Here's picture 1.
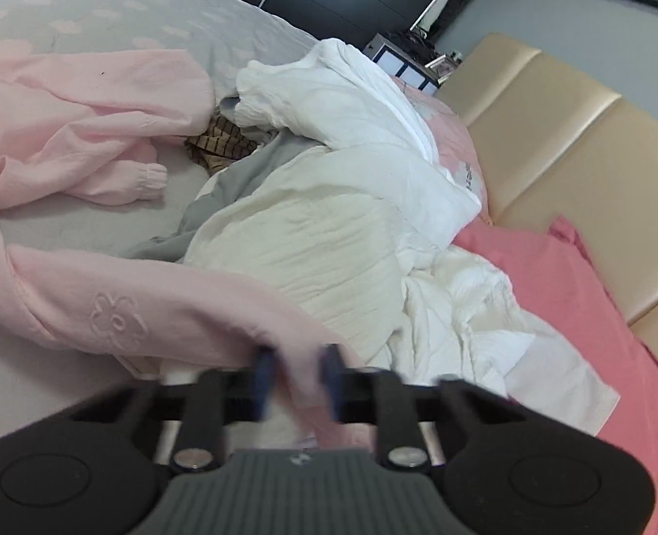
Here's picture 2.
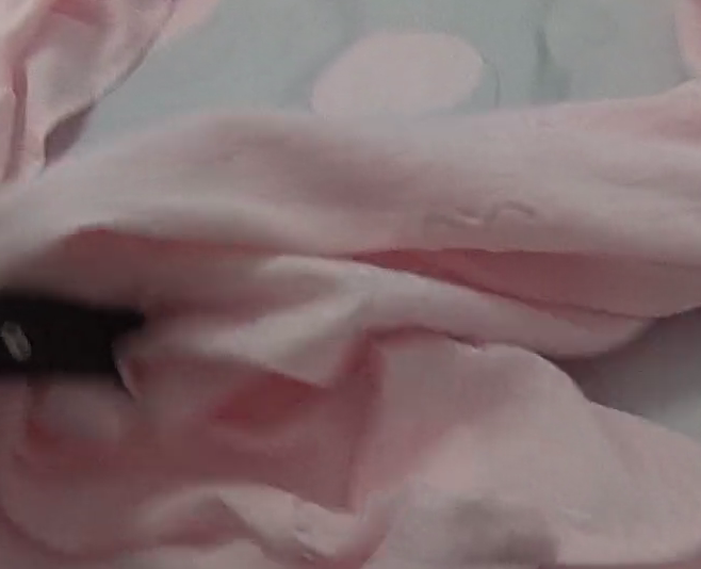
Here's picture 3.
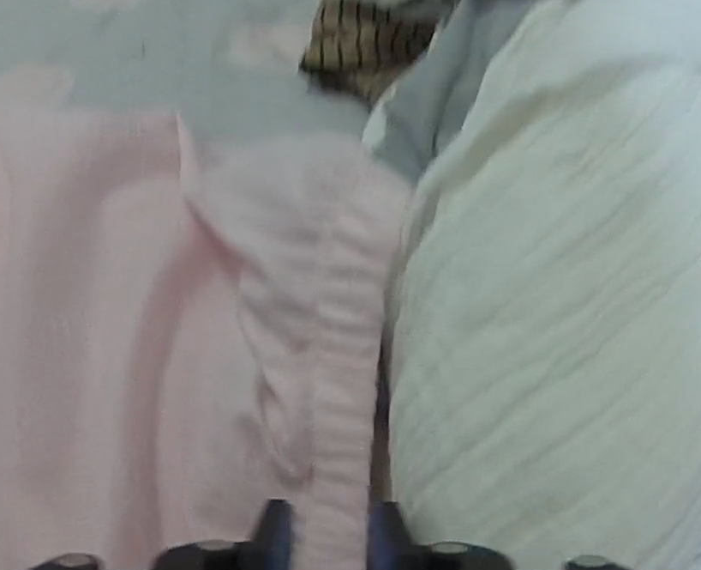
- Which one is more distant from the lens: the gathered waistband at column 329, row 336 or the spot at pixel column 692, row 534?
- The gathered waistband at column 329, row 336.
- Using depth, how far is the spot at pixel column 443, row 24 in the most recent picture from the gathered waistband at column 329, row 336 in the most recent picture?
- About 196 millimetres.
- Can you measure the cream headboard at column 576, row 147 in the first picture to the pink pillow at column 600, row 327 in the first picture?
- About 561 millimetres.
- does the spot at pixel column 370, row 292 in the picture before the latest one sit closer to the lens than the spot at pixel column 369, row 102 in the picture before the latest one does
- Yes.
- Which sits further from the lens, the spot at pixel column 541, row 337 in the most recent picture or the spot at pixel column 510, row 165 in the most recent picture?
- The spot at pixel column 510, row 165 in the most recent picture.
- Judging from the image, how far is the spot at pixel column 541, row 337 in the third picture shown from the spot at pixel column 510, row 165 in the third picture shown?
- About 59 millimetres.
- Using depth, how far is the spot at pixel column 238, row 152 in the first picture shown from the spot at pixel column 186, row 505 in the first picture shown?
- About 394 millimetres.
